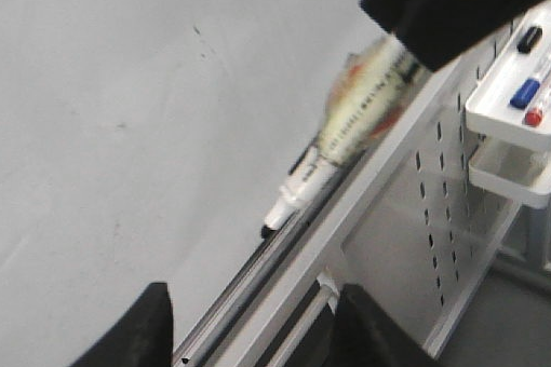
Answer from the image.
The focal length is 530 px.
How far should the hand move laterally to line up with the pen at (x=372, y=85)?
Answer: 42 mm to the right
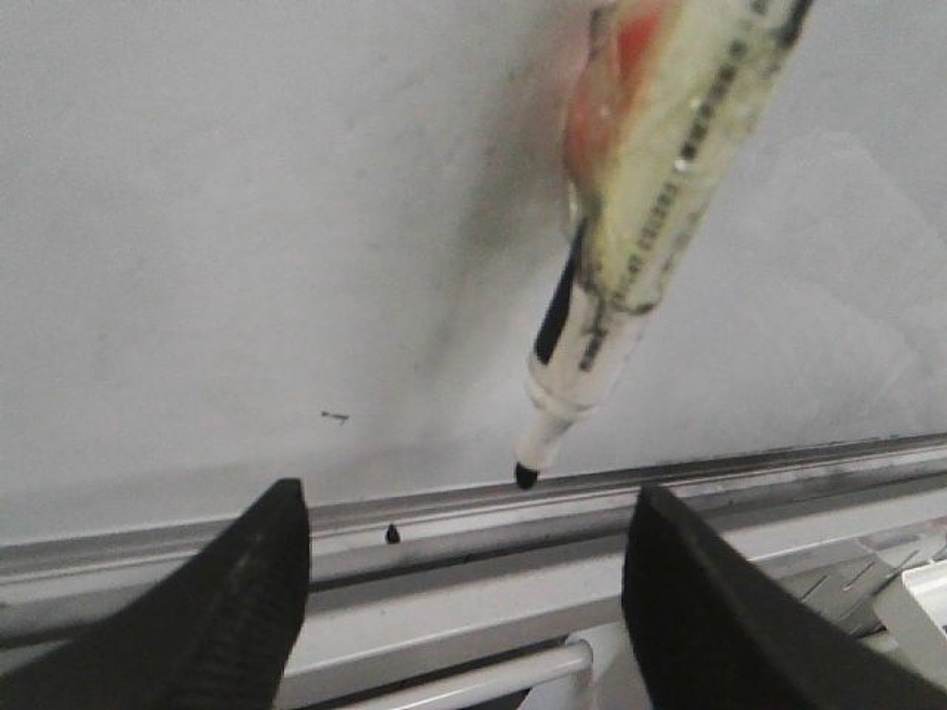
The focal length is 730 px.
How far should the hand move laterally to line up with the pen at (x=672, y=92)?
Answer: 22 mm to the right
